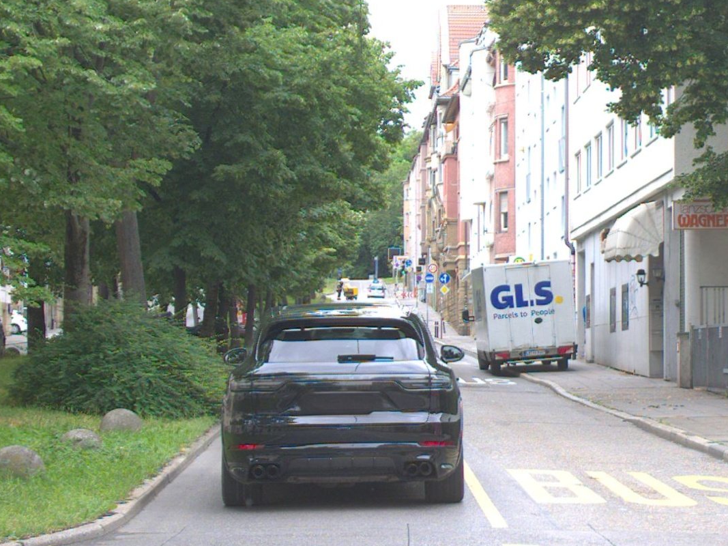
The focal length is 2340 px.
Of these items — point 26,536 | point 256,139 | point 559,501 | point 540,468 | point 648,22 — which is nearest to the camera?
point 26,536

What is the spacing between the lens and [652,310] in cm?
5476

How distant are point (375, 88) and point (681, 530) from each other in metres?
31.9

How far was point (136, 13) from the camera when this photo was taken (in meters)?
28.2

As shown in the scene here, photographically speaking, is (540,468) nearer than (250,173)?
Yes

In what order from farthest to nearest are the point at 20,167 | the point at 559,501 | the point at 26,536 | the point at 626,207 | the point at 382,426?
the point at 626,207 → the point at 20,167 → the point at 559,501 → the point at 382,426 → the point at 26,536

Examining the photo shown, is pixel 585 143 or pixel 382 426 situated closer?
pixel 382 426

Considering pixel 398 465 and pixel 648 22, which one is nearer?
pixel 398 465

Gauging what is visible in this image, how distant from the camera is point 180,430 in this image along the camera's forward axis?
28132 millimetres

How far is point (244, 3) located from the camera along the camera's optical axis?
30360 millimetres

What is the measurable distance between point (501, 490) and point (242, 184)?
23.8 meters

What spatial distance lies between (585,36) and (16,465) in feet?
62.2

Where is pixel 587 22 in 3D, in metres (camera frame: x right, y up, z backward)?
(3.54, 3.94, -36.99)

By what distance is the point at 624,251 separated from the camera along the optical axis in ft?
194

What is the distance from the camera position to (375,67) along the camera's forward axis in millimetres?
50189

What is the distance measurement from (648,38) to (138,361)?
469 inches

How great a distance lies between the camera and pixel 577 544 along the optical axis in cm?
1615

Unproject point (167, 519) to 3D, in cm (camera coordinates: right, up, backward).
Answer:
(-159, -198, -1897)

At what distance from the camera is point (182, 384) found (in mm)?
30135

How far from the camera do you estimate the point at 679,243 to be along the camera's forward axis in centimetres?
4894

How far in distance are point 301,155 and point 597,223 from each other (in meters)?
20.7

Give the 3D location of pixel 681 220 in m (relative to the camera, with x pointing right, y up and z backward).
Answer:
(6.66, 1.10, -48.93)

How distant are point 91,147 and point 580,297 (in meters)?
29.6
